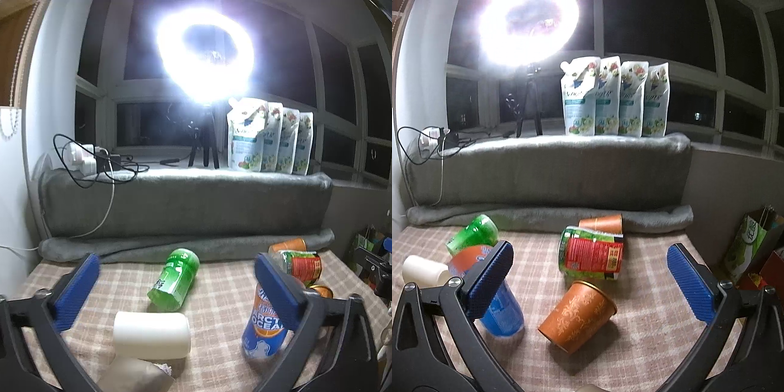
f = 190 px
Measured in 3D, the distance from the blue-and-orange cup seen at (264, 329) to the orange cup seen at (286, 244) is 26.6 cm.
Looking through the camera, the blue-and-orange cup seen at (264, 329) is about 16.8 cm away.
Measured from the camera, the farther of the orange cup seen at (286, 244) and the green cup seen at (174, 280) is the orange cup.
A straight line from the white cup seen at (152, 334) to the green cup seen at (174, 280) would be 11.8 cm long.
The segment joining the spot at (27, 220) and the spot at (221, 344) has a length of 53.1 cm.
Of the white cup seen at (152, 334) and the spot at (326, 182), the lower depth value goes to the white cup seen at (152, 334).
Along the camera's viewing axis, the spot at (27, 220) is 33.7 cm out.
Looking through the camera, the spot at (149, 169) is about 42.6 cm away.
